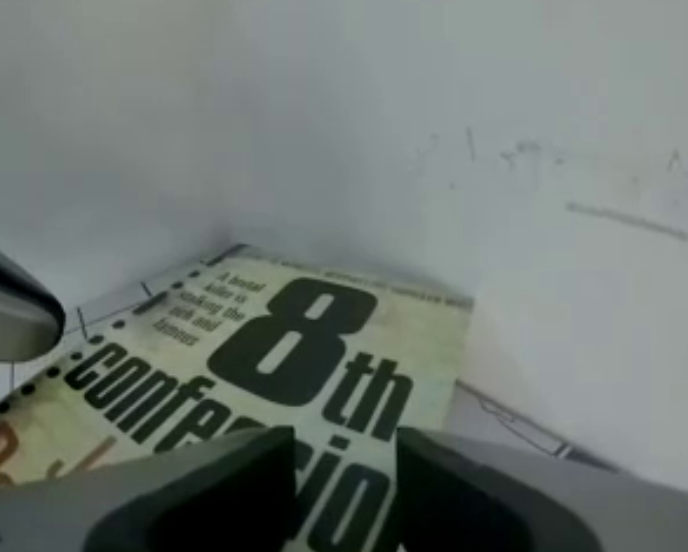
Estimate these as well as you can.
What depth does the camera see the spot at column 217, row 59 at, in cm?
29

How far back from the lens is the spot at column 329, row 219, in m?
0.26

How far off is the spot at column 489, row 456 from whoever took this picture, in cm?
8

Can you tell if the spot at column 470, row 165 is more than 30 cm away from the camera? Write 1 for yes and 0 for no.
0

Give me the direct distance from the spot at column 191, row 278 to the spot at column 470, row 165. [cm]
16

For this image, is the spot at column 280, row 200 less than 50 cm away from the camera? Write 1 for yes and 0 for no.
1

